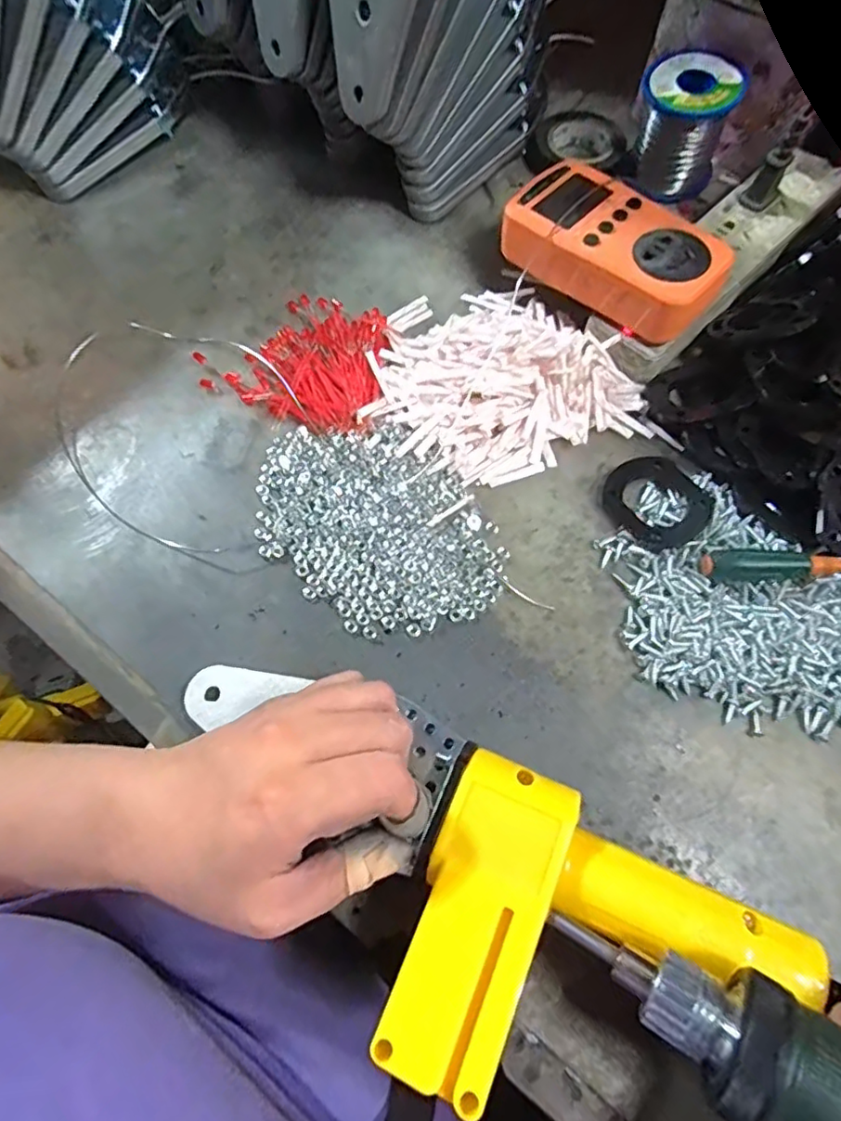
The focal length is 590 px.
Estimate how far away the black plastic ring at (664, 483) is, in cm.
33.4
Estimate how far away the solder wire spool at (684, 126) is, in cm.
42.5
